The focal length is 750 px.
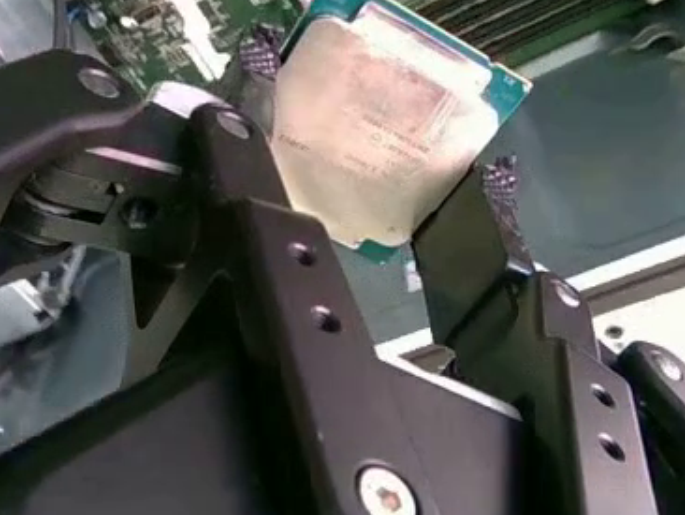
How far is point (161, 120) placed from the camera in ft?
0.36

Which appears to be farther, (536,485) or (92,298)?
(92,298)

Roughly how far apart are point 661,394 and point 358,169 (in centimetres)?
6.7

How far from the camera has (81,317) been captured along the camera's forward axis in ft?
1.23

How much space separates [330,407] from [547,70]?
30.0cm

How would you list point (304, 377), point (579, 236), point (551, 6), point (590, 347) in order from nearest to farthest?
point (304, 377) < point (590, 347) < point (579, 236) < point (551, 6)

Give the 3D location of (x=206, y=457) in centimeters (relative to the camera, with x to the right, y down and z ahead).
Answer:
(-1.2, 1.8, 6.7)

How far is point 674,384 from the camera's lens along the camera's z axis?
0.11m

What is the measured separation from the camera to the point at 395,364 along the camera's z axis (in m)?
0.09

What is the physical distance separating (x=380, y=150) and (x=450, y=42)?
0.079 feet

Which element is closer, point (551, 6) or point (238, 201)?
point (238, 201)

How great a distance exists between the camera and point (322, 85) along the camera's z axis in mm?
135

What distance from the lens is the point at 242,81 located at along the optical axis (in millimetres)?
129

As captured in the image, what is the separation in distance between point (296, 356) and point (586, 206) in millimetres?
211

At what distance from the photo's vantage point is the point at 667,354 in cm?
11.9

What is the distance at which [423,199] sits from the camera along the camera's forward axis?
0.497ft

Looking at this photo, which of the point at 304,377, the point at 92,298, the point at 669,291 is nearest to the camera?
the point at 304,377

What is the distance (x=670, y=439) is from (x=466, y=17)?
252 millimetres

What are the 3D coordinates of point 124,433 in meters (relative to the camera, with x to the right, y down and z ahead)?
(-0.019, 0.015, 0.064)

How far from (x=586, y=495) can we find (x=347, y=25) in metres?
0.09

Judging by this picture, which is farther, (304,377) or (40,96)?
(40,96)

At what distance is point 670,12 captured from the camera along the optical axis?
31.5cm

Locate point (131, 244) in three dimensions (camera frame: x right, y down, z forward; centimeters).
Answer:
(-3.0, -0.2, 10.5)
